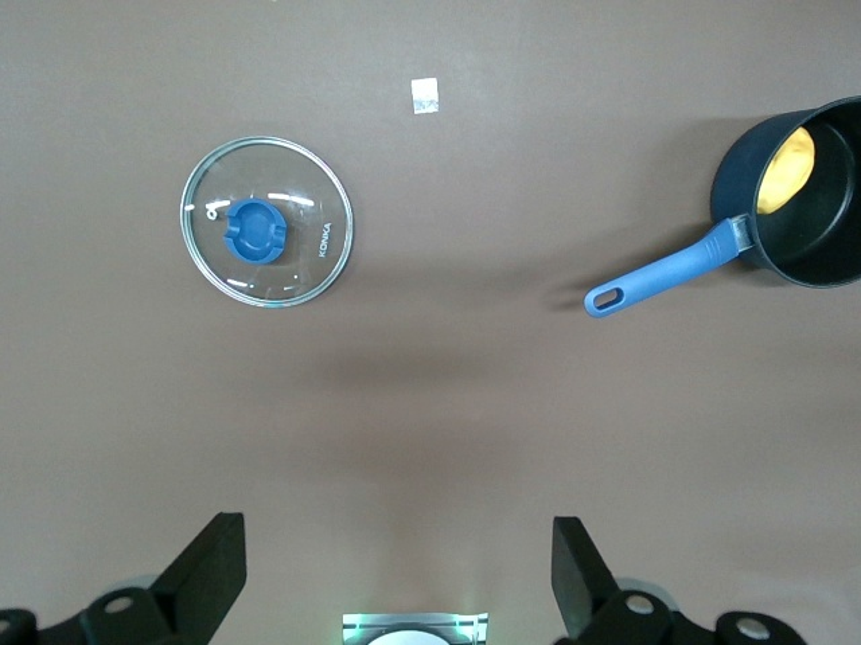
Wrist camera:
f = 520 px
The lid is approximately 17.1 centimetres in width.
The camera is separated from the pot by 54.1 centimetres.
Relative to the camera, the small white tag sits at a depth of 50.4 centimetres.
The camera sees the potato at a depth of 50.0 centimetres.
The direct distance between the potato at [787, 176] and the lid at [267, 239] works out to 50.5 centimetres.
